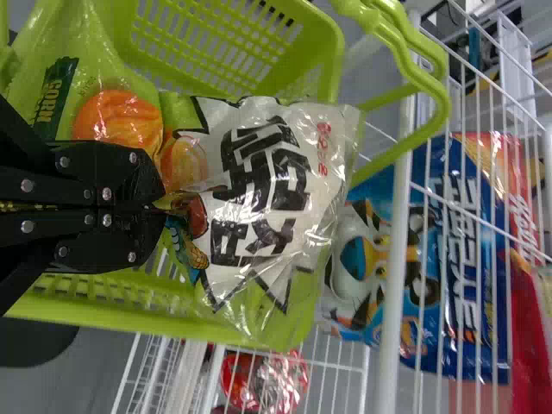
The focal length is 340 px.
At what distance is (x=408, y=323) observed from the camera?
0.368 metres

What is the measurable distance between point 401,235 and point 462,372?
204 millimetres

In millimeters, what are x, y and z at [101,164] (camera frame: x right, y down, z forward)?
(-68, -15, 128)

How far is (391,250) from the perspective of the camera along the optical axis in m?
0.242

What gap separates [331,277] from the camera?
443 mm

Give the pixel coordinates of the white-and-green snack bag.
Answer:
(268,194)

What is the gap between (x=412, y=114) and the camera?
0.272 m

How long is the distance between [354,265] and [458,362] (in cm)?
14.7

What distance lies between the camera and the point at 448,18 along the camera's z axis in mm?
2413

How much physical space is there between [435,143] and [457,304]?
18.3 cm

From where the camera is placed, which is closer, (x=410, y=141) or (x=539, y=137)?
(x=410, y=141)

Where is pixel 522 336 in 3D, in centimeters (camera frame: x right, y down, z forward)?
(20.0, 10.9, 27.8)

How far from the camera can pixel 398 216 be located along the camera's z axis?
0.815 feet

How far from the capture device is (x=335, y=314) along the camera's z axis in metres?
0.435

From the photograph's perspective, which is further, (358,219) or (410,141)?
(358,219)

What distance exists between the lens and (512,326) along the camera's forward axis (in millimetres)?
291

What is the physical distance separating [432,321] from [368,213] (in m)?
0.146
